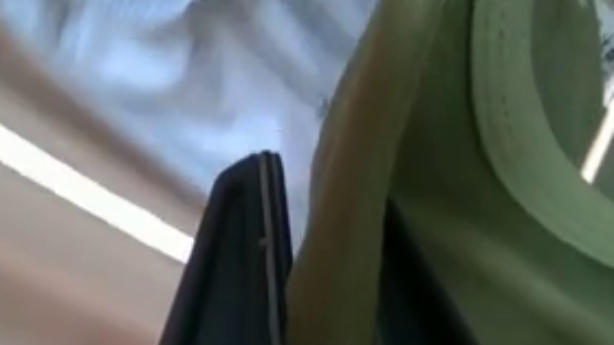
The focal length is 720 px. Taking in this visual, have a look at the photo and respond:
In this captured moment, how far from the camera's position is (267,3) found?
0.460 meters

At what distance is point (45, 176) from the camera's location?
2.189 feet

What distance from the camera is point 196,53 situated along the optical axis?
0.559m

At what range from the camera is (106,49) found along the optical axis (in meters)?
0.566

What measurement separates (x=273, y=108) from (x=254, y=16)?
168mm

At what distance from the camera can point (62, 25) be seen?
0.566 m

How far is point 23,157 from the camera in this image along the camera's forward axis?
0.643m

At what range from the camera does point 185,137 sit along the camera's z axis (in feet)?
2.324

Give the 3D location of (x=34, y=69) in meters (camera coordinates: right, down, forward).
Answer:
(-0.244, -0.092, 0.623)

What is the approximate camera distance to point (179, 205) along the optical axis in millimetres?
788

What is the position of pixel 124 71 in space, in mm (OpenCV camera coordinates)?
(-152, -84, 586)

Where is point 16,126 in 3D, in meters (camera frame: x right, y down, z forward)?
(-0.262, -0.042, 0.626)

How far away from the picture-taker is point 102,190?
713 mm

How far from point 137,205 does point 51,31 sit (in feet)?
0.748
